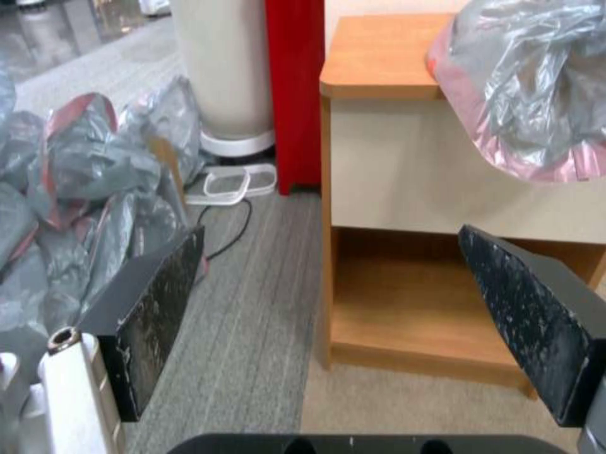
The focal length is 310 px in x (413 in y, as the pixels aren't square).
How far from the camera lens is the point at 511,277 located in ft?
0.301

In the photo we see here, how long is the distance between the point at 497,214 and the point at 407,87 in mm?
185

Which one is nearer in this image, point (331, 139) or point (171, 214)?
point (331, 139)

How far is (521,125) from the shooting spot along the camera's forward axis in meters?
0.296

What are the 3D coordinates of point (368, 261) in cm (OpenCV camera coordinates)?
(15.2, 5.8, 70.4)

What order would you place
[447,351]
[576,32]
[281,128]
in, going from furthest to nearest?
[281,128], [447,351], [576,32]

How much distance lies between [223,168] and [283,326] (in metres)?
0.591

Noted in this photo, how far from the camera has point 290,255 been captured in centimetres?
84.2

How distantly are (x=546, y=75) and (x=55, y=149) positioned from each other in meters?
0.749

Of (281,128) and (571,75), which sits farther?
(281,128)

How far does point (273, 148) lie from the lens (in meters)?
1.174

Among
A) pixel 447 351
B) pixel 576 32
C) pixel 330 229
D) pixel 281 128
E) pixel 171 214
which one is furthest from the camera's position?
pixel 281 128

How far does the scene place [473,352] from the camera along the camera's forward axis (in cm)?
54.8

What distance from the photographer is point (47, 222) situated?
59.4cm

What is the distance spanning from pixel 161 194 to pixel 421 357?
0.680 m

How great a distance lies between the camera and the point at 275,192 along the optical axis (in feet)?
3.405

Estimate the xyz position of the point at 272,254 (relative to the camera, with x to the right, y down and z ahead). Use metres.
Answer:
(-0.082, 0.055, 0.847)

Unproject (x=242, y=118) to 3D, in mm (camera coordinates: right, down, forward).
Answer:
(-204, -277, 1044)

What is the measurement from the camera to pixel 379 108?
0.364 m

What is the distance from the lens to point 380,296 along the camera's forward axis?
0.639 m

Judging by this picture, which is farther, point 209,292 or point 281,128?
point 281,128

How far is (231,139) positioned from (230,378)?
2.177 feet

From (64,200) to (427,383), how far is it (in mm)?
789
